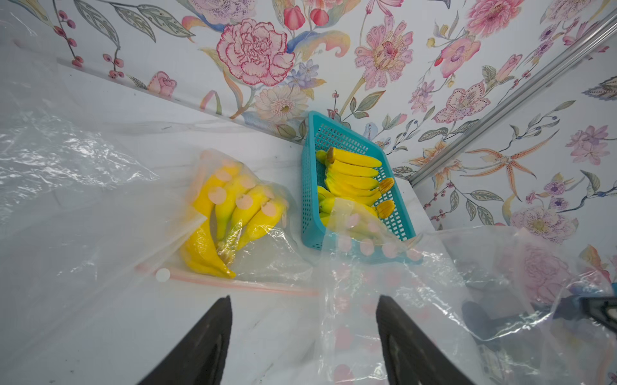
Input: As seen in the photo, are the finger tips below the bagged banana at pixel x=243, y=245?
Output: Yes
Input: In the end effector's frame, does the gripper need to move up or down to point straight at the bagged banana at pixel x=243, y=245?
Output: Down
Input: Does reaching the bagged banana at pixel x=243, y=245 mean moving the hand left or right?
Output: Left
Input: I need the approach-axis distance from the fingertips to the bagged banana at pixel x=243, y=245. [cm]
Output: Approx. 17.9 cm
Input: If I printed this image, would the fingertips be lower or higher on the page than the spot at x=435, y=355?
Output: Higher
